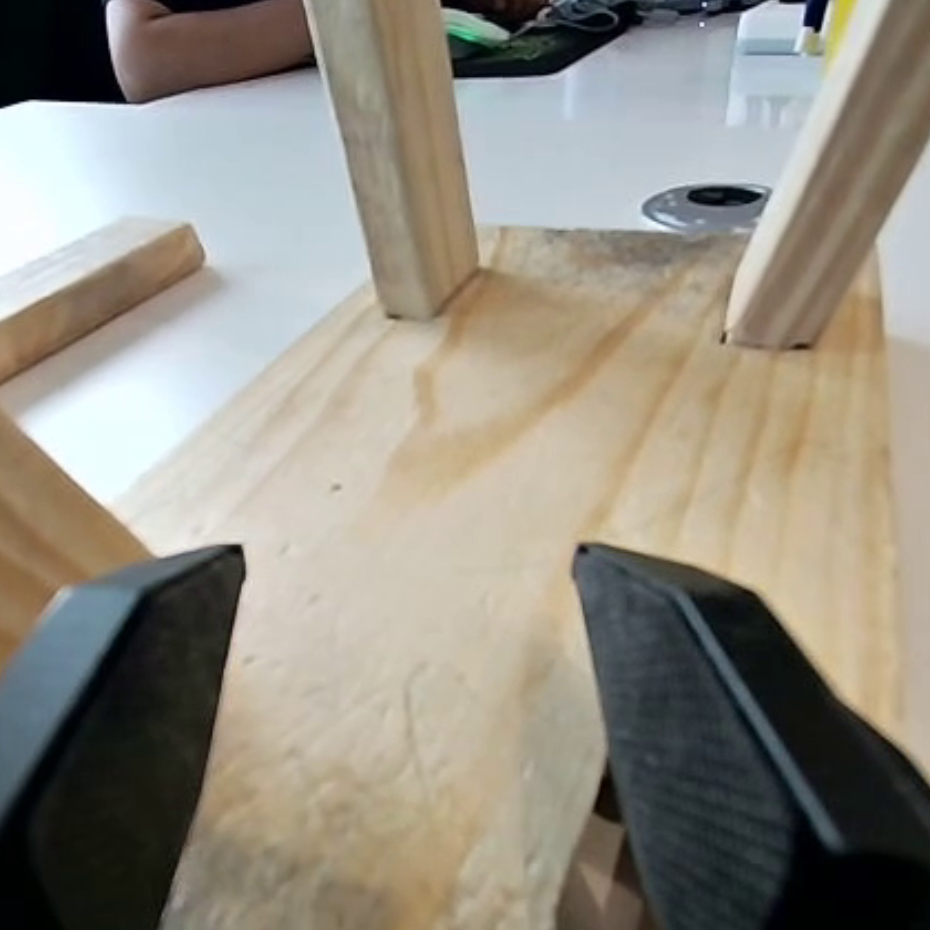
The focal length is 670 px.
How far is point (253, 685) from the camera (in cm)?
11.3
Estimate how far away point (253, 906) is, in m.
0.088
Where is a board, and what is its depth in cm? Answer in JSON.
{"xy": [410, 477], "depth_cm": 15.1}
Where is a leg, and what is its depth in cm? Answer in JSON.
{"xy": [917, 27], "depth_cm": 12.3}
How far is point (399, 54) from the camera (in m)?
0.167
